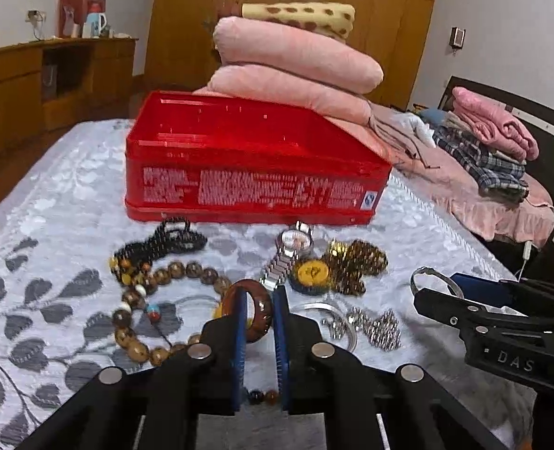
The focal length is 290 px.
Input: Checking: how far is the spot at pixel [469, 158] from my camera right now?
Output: 1010 millimeters.
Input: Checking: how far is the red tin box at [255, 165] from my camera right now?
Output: 220 millimeters.
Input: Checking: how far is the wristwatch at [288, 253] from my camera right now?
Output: 222 millimeters.
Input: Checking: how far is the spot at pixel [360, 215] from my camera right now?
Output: 286 millimeters.
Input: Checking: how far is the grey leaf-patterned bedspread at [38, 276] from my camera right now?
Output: 140 millimeters.
